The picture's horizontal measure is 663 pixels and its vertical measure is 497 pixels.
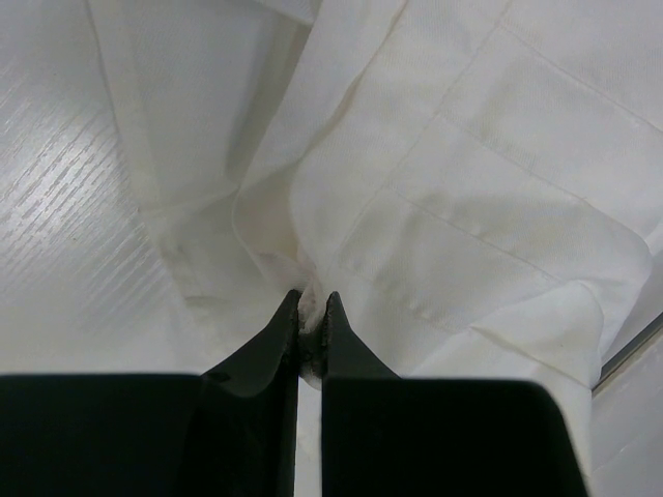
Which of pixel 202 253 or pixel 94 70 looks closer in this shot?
pixel 94 70

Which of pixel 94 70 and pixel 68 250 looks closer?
pixel 94 70

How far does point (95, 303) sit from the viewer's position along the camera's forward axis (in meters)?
0.165

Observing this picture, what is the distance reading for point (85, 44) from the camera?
126mm

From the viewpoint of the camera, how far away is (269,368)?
0.263ft

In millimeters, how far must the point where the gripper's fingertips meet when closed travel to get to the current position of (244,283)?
45

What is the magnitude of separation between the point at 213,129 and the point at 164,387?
131mm

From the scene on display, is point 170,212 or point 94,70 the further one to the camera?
point 170,212

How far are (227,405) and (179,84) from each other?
0.129 metres

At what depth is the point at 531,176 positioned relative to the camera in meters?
0.199

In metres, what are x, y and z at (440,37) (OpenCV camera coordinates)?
(0.045, -0.089, 0.167)

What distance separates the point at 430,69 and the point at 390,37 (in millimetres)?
23

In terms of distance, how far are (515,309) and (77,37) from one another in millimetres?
238

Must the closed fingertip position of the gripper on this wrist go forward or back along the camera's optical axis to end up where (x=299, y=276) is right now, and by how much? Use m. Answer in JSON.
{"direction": "forward", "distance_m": 0.037}

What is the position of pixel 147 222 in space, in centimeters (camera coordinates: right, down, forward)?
(-7.1, -1.2, 15.6)

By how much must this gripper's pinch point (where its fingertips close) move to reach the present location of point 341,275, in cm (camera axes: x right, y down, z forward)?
(1.1, -0.5, 4.8)

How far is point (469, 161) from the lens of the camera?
0.190 metres

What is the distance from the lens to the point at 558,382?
0.881 ft

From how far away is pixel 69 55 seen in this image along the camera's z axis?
0.126 metres

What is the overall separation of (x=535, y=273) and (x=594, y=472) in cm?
35.9

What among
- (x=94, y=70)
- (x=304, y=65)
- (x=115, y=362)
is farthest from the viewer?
(x=115, y=362)

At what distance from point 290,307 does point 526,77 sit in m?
0.152

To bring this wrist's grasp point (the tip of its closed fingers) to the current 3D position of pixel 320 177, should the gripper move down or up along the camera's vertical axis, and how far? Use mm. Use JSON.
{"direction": "up", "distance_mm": 49}

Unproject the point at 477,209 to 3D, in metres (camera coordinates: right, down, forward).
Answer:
(0.072, -0.021, 0.200)

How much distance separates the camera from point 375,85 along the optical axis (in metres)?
0.166

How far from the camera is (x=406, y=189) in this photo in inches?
7.44

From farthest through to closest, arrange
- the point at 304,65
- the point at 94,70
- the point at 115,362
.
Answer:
the point at 115,362, the point at 304,65, the point at 94,70
